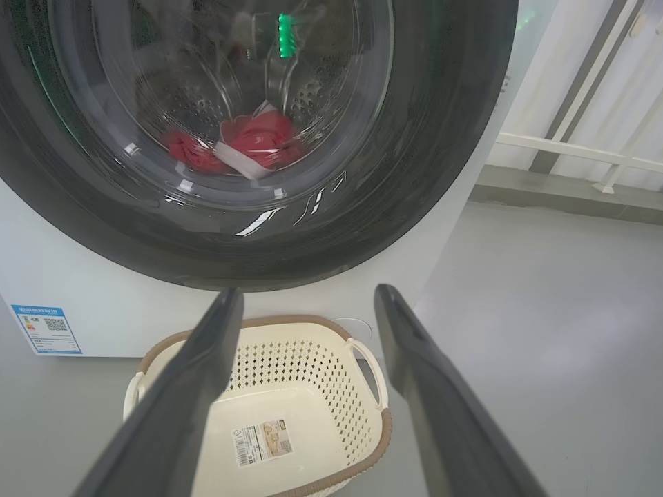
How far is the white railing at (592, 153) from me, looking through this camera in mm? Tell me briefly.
1557 millimeters or so.
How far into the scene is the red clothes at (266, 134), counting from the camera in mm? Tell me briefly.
It's about 449 millimeters away.
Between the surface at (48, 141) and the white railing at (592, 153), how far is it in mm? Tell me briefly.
1930 millimeters or so.
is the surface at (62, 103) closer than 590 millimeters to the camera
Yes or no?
yes
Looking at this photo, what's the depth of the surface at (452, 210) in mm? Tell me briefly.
Depth: 447 millimeters.
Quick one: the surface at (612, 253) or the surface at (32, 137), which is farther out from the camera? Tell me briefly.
Probably the surface at (612, 253).
